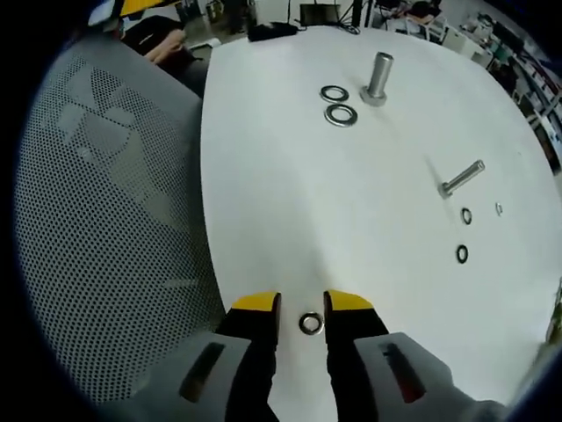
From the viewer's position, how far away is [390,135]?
16.9 centimetres

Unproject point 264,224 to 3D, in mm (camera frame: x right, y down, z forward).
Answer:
(-24, 12, 150)

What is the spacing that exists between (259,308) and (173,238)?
0.386 ft

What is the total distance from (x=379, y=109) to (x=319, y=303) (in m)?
0.216

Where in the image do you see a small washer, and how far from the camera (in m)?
[310, 323], 0.124 m

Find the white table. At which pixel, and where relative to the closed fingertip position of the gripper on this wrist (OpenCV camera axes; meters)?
[299,202], offset (-0.007, -0.061, 0.026)

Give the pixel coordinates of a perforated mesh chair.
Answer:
(105, 221)

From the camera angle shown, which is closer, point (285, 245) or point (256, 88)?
point (285, 245)

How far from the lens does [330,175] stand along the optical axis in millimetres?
159

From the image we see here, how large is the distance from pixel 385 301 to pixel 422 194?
0.341ft

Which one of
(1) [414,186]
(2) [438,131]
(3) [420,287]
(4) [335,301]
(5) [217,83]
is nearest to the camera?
(4) [335,301]

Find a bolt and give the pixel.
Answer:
(462, 178)

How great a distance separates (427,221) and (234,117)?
0.765 ft

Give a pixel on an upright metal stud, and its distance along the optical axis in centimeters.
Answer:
(380, 78), 15.0 centimeters

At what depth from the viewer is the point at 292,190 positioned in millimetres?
157

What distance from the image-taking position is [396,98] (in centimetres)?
18.9

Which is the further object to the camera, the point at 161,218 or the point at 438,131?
the point at 438,131

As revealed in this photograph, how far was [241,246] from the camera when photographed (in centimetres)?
14.6

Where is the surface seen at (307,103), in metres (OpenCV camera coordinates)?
(0.016, -0.123, 0.190)

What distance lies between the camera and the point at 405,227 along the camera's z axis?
14.0 centimetres

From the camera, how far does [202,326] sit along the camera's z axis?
0.132 metres

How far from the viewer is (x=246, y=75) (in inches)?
8.78
